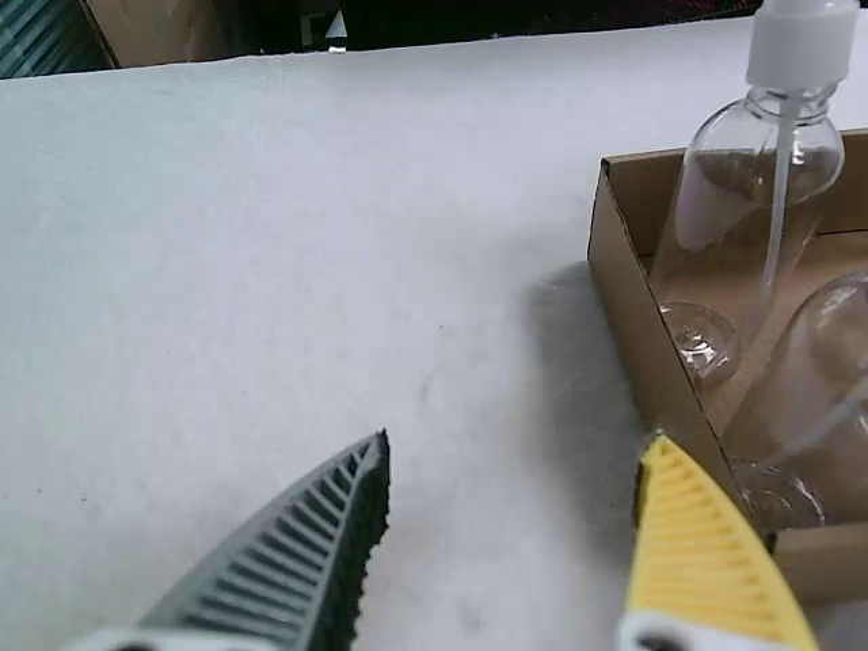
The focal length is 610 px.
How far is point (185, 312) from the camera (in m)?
0.303
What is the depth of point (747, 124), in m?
0.178
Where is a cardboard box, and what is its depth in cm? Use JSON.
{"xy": [823, 562], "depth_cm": 16.8}
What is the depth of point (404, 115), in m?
0.398
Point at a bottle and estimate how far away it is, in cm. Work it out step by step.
Pixel: (764, 159)
Endpoints: (683, 156), (819, 214)
Span in the image = √((819 - 683)² + (214 - 156)²) = 148 px
Real span ≈ 4.4 cm
Distance = focal length · real span / span in the image = 610 · 4.4 / 148 = 18.1 cm
